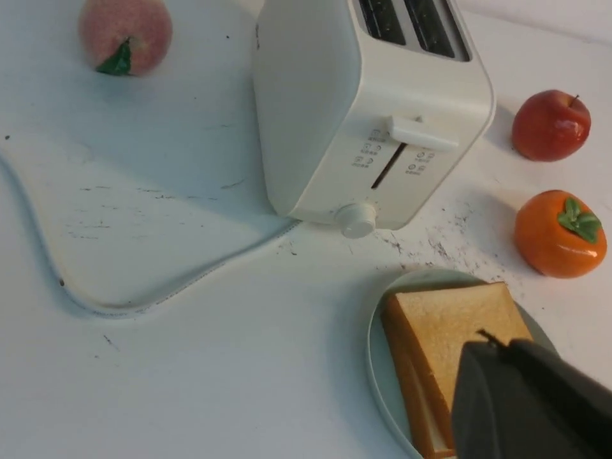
* **point 470,89 depth (from camera):** 39.9 cm
* **which farther point 21,438 or point 393,397:** point 393,397
* **distance from point 470,89 to point 434,347:** 18.5 cm
* **sensor-to-point 219,397 distance:** 37.5 cm
* **point 187,233 camera depth:** 43.8 cm
* **depth at point 434,347:** 43.0 cm
* **point 475,239 depth:** 57.7 cm
